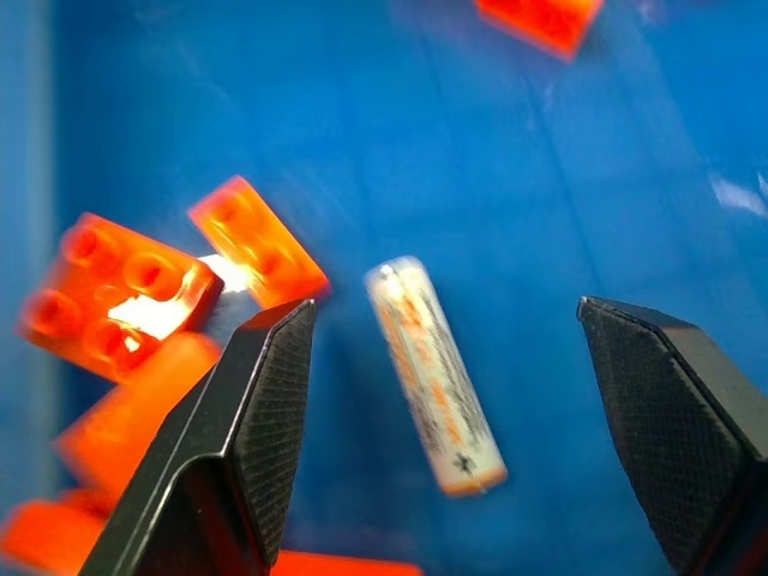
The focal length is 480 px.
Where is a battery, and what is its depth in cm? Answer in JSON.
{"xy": [435, 373], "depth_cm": 10.7}
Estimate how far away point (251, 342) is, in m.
0.075
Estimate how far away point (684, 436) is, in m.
0.066
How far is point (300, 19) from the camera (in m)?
0.147
